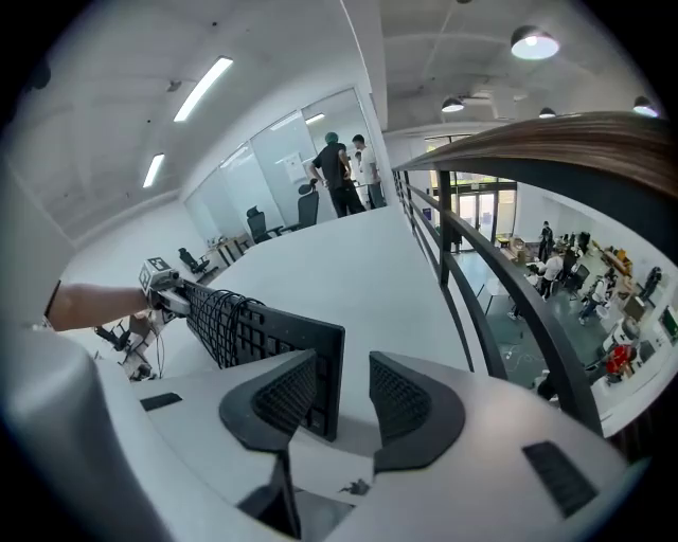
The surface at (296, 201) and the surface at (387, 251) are 2.9 metres apart.
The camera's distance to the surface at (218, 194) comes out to 3.1 metres.
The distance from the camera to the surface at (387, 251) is 0.4 metres.
